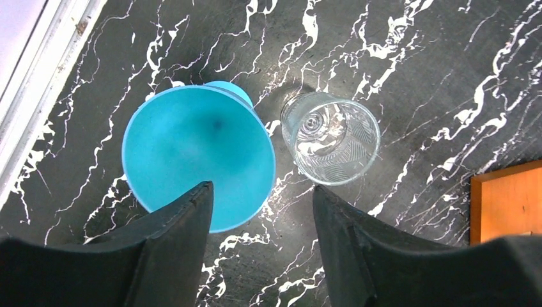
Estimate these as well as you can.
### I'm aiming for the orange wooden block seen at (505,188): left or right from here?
right

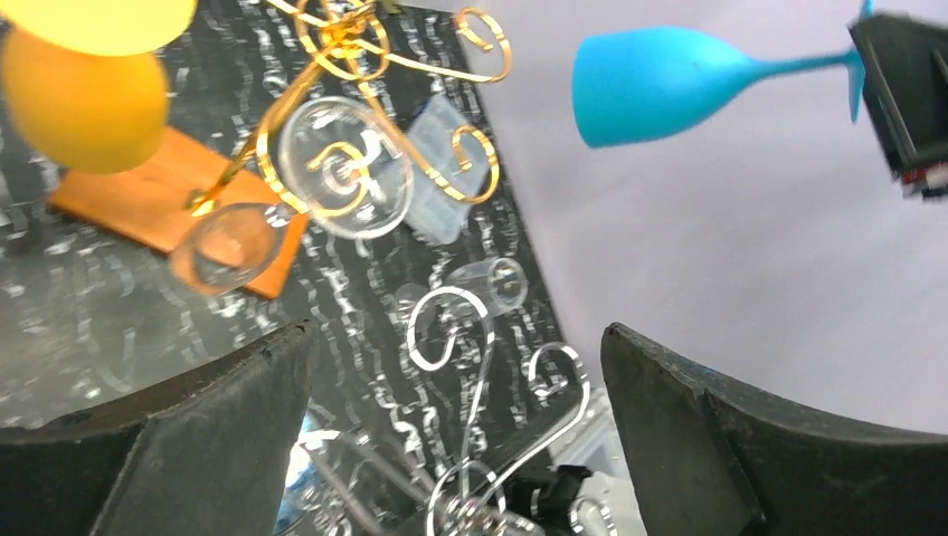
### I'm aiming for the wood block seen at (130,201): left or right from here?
left

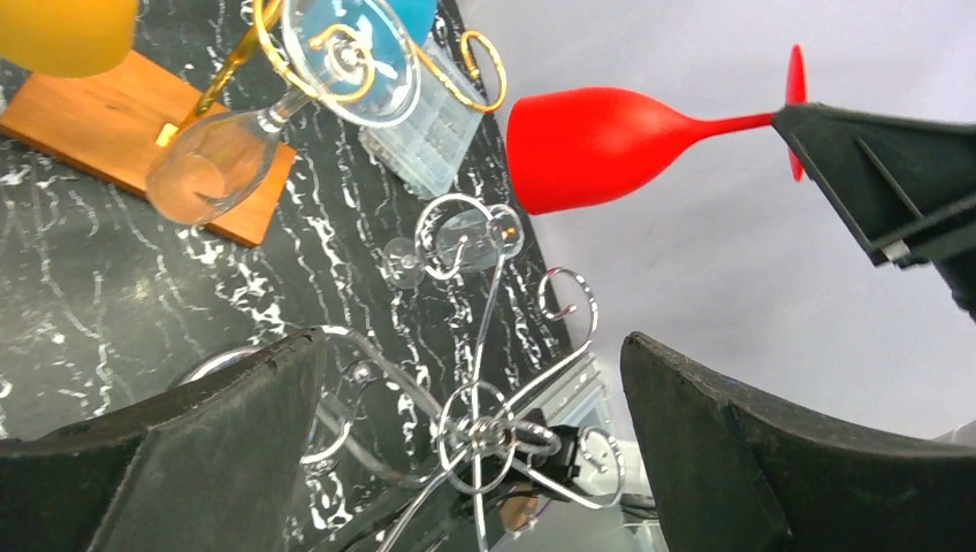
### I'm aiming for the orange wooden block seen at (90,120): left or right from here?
left

